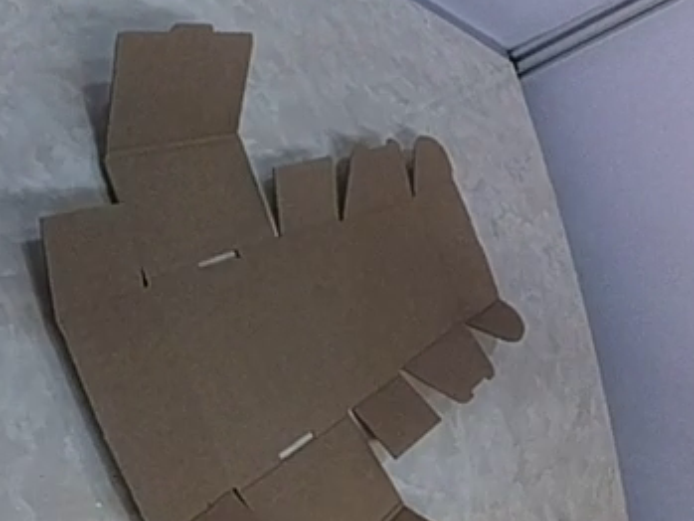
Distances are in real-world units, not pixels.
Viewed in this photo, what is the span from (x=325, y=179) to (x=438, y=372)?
0.489 ft

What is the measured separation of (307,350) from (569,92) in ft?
2.042

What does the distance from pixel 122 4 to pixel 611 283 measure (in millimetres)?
646

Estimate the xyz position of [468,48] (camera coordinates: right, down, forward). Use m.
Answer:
(0.133, -0.226, 0.727)

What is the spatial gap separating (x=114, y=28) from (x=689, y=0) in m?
0.705

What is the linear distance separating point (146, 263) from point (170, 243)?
0.020 m

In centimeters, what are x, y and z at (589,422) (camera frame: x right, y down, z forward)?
(24.5, 16.1, 66.6)

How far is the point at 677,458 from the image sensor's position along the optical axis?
0.722 meters

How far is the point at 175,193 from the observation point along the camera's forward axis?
34.8cm

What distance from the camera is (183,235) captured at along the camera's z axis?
13.60 inches

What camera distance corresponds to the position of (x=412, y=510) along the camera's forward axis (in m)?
0.417

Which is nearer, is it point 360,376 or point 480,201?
point 360,376

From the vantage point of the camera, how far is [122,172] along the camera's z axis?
1.063 feet

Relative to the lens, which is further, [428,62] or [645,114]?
[645,114]

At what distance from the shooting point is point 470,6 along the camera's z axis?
75.4cm

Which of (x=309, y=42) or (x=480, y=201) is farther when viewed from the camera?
(x=480, y=201)

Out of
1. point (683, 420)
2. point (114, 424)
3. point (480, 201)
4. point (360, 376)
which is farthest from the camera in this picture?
point (683, 420)

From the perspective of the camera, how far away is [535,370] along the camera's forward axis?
0.605m

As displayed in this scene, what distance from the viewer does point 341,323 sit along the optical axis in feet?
1.375

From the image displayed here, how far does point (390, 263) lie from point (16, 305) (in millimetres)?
268

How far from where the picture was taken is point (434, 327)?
49.5 cm

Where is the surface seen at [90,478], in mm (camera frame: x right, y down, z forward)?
(-104, 91, 267)

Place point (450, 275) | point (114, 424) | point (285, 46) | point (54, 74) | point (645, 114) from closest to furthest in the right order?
point (114, 424) < point (54, 74) < point (285, 46) < point (450, 275) < point (645, 114)
